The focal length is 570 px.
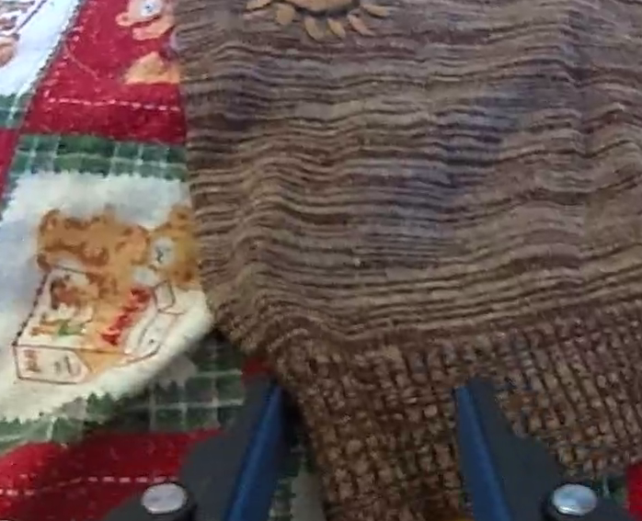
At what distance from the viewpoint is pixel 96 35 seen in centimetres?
17.2

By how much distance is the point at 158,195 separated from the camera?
15.1 cm

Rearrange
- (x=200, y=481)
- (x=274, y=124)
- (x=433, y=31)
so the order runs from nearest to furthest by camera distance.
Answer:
1. (x=200, y=481)
2. (x=274, y=124)
3. (x=433, y=31)

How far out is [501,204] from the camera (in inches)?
6.18

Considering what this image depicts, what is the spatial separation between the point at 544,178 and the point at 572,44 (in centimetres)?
6.9

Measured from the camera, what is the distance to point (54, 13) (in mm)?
173

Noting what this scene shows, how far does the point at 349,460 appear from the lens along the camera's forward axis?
0.380ft

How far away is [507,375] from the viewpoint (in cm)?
12.9

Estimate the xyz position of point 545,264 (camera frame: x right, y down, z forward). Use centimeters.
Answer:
(6.2, 0.1, 14.8)

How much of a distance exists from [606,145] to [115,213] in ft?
0.519

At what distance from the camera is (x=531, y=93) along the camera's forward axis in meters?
0.177

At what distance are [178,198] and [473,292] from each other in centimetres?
8.3

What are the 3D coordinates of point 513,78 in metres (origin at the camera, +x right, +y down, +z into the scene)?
(0.066, -0.063, 0.179)

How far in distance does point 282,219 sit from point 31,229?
7.0cm

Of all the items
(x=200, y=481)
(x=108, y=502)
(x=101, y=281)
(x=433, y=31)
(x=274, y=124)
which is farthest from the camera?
(x=433, y=31)

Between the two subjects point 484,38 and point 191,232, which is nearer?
point 191,232

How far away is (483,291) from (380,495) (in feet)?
0.194

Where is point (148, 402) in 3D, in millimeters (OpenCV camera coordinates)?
(-40, 33, 123)

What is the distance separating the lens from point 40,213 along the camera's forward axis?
0.467 feet

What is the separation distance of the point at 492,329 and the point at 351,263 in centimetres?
3.9

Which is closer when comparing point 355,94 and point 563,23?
point 355,94

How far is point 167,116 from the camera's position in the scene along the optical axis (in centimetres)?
16.0
